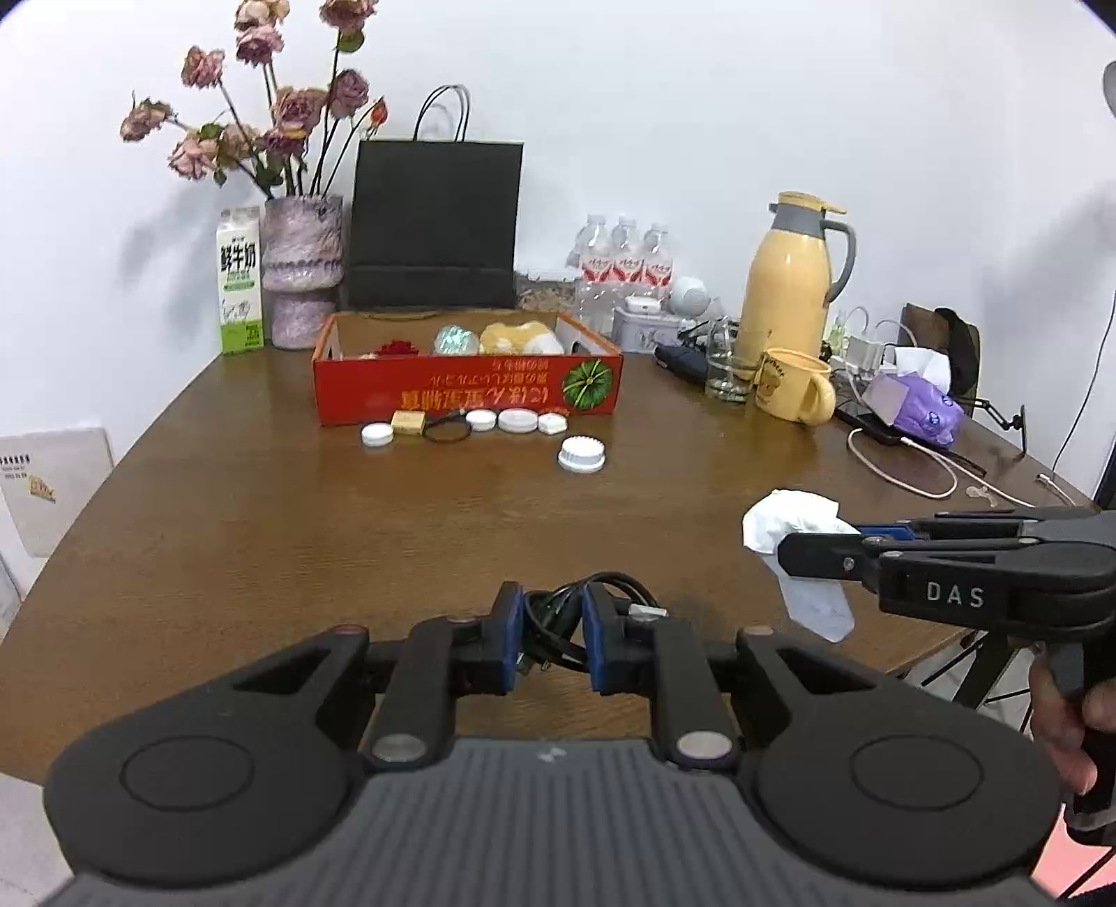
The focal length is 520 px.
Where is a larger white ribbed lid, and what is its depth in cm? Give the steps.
Pixel: (582, 454)
Endpoints: (556, 454), (605, 454)
Size in the image = 605 - 556 = 49 px
True size ≈ 4.4 cm
Distance = focal length × true size / size in the image = 520 × 4.4 / 49 = 46.7 cm
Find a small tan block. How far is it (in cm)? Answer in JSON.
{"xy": [409, 422], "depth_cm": 49.4}
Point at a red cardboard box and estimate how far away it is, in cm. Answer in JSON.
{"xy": [467, 390], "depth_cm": 52.6}
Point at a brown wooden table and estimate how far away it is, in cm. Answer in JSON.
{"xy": [278, 524], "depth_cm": 34.8}
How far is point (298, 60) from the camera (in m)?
0.588
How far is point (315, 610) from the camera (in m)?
0.280
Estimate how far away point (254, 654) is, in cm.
24.2
